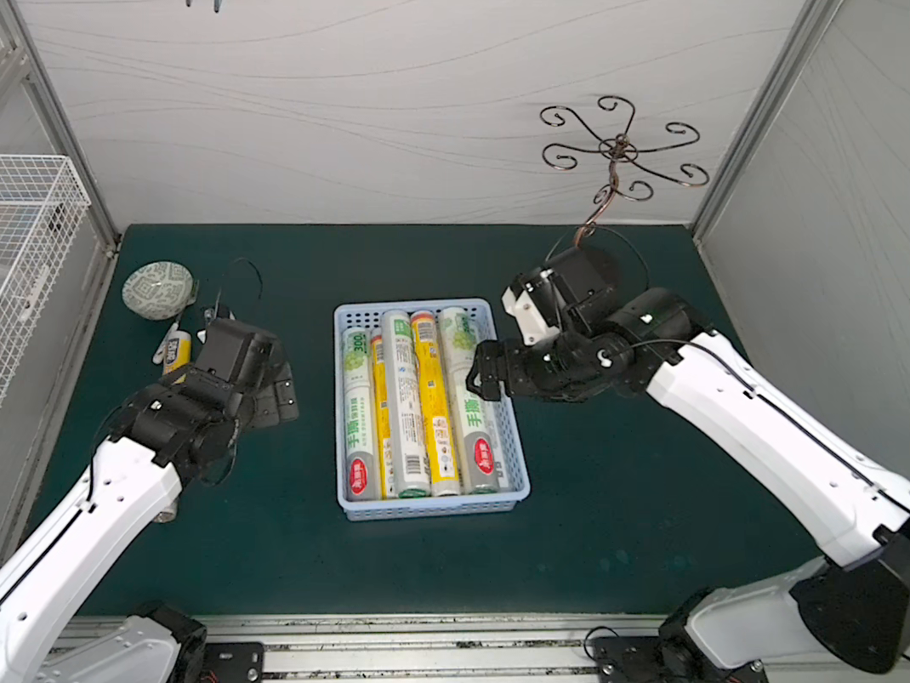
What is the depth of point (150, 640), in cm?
61.5
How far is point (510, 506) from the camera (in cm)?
86.4
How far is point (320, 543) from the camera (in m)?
0.857
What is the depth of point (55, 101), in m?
1.016
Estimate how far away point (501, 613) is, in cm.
80.9
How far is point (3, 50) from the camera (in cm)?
92.8
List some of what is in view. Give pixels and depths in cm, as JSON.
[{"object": "yellow wrap roll long", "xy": [383, 436], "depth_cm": 90.7}, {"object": "bronze jewelry tree stand", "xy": [617, 148], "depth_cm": 90.4}]
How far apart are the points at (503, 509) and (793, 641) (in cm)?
38.5
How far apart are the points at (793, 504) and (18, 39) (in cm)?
109.8
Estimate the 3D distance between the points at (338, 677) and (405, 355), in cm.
43.1
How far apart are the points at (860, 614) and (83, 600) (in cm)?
55.0
